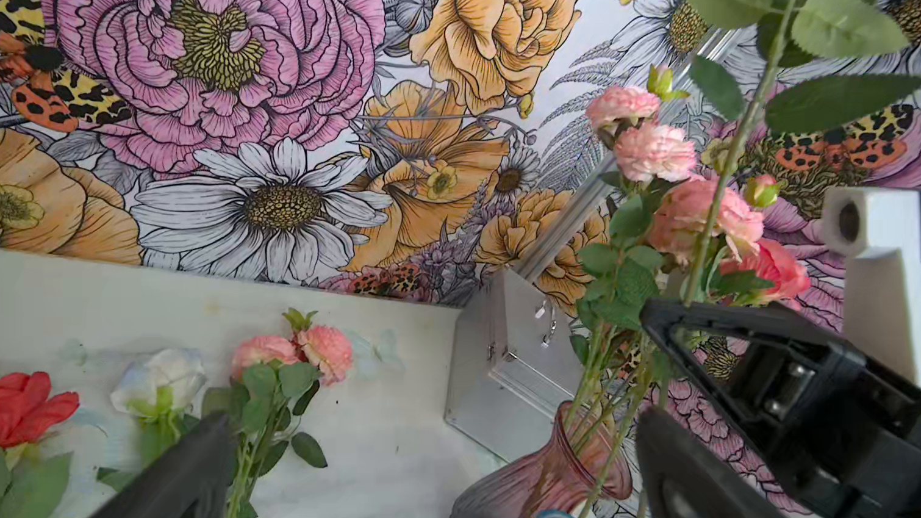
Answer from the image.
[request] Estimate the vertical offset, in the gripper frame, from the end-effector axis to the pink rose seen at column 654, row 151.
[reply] Down by 5cm.
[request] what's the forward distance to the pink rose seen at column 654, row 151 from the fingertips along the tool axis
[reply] Approx. 32cm.
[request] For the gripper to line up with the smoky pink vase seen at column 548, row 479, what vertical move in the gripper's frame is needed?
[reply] Down by 37cm.
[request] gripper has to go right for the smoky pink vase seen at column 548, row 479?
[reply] Yes.
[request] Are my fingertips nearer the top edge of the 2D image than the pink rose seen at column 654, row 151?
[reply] No.
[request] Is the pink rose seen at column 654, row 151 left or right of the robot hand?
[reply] Right.
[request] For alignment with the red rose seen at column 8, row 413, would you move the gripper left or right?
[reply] Left.
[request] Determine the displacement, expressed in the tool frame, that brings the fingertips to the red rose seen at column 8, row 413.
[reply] Left by 34cm / down by 19cm / forward by 15cm.
